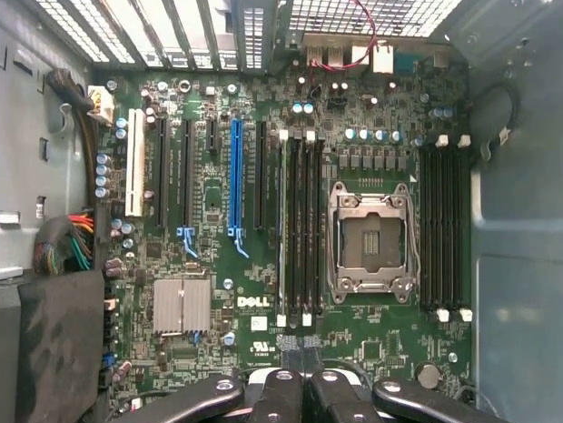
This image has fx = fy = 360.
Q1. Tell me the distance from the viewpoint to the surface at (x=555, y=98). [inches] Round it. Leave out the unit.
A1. 9

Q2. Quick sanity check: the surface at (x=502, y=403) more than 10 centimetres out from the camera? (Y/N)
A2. Y

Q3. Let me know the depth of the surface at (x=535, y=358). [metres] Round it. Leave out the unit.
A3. 0.24

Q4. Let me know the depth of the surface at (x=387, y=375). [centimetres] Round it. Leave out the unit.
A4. 30

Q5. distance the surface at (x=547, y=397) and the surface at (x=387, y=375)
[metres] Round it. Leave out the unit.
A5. 0.11

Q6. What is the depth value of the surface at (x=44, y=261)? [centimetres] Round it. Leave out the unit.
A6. 22

